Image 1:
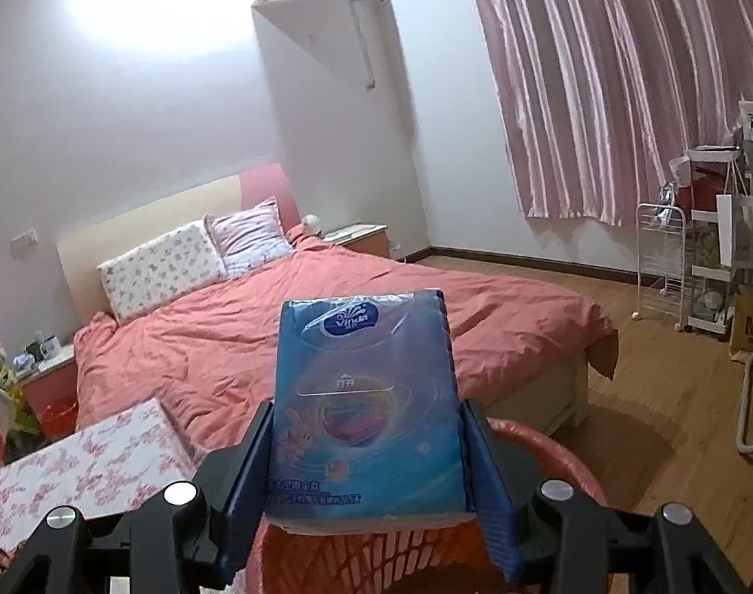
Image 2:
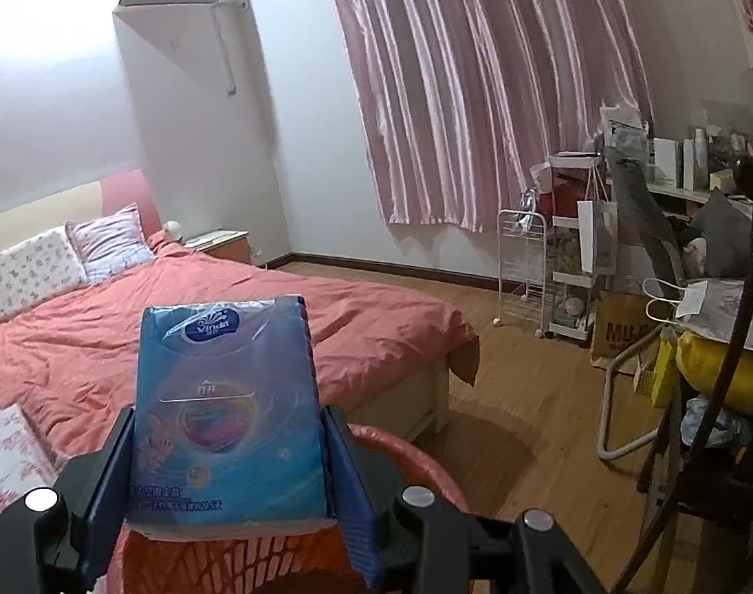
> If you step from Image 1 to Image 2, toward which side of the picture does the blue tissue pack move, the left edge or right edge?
Left edge.
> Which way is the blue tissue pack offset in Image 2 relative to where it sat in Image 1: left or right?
Left.
